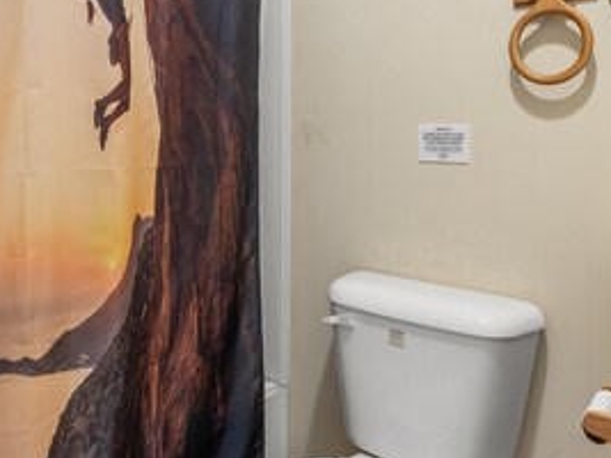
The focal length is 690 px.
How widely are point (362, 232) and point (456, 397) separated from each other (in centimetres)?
47

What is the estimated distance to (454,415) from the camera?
1.51 metres

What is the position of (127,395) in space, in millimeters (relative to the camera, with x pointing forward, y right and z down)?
(1488, -380, 343)

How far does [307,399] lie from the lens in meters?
1.97

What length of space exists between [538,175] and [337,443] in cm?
90

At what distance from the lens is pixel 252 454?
1.87 m

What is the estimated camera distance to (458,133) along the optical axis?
1.62 meters

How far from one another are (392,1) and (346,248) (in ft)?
2.10

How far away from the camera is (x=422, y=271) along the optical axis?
170 cm

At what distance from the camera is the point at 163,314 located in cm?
157

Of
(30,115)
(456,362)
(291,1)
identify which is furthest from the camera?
(291,1)

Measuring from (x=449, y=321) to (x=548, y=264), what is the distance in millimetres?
263

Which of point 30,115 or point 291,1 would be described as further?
point 291,1

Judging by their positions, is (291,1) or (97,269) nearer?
(97,269)

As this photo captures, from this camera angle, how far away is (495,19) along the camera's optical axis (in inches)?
60.3

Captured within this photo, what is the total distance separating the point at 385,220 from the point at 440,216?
147 millimetres

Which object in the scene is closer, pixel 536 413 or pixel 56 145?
pixel 56 145

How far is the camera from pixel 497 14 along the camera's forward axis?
1.53 meters

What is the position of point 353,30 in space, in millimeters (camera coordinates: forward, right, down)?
(1737, 122, -515)

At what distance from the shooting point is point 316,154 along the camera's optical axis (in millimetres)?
1846

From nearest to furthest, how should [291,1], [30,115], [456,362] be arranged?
1. [30,115]
2. [456,362]
3. [291,1]

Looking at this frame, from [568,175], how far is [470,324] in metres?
0.38

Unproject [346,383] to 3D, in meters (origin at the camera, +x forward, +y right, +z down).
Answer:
(1.66, 0.09, 0.35)
